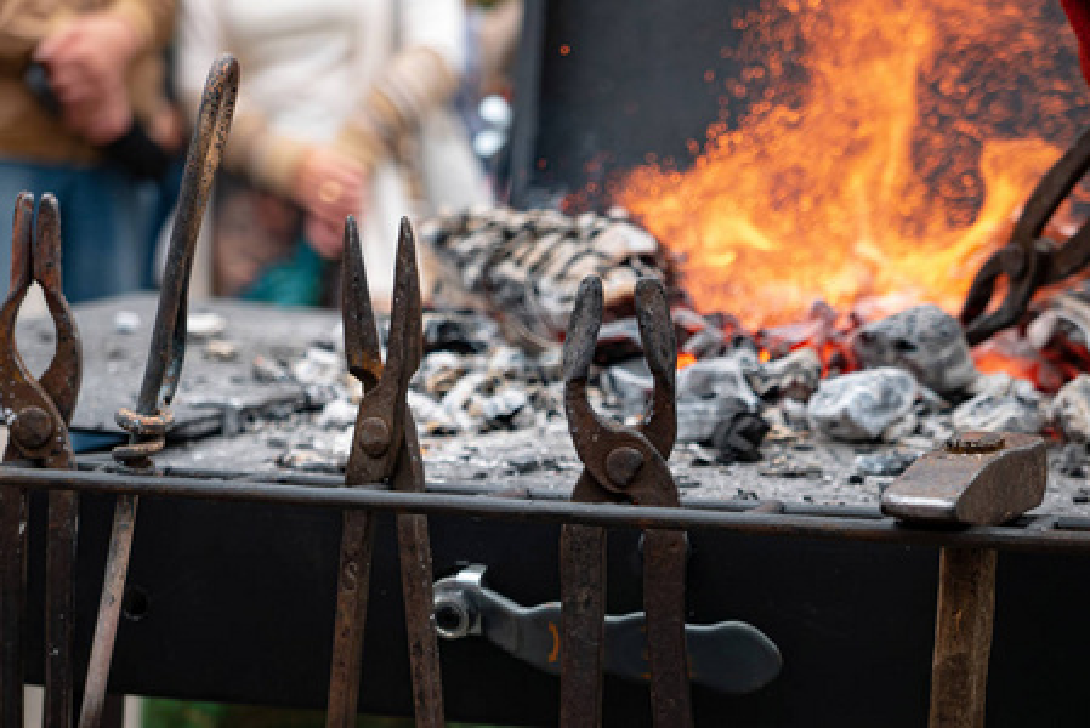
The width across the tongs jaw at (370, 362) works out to 4.2 cm.
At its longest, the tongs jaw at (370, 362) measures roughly 14.8 cm.
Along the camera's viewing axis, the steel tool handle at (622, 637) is 118.5 cm out.
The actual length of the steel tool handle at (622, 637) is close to 20.6 cm.
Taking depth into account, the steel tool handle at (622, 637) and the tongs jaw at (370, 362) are 22.0 cm apart.
